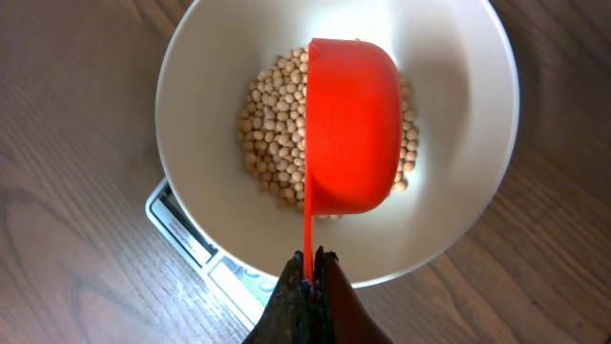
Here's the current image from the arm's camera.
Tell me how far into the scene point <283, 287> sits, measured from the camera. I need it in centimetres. 8.0 cm.
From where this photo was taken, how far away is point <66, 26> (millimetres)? About 293 mm from the camera.
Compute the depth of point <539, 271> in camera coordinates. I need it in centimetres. Roughly 21.7 cm.
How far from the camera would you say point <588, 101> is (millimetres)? Around 214 mm.
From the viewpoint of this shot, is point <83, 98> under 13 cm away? no
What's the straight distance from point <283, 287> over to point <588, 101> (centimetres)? ~25.7 cm
